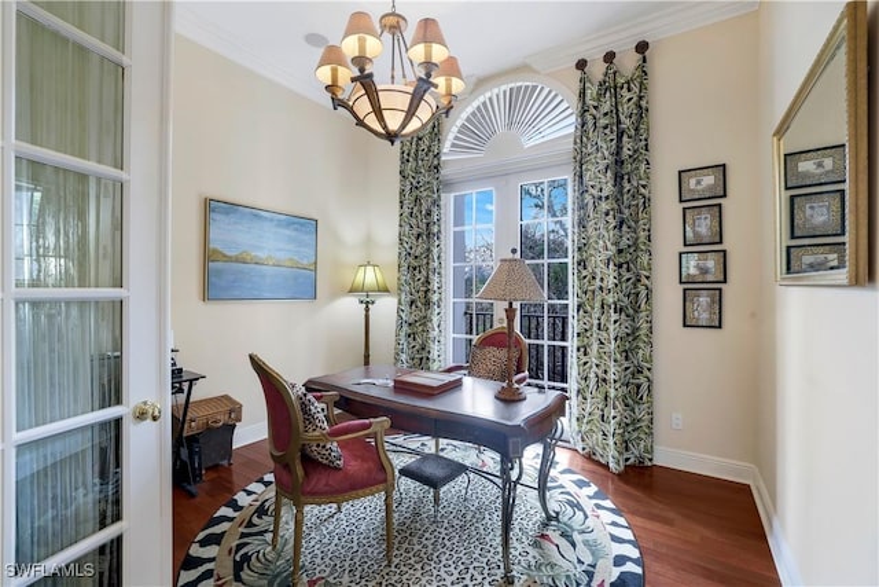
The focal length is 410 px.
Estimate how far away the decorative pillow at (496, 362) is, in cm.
302.4
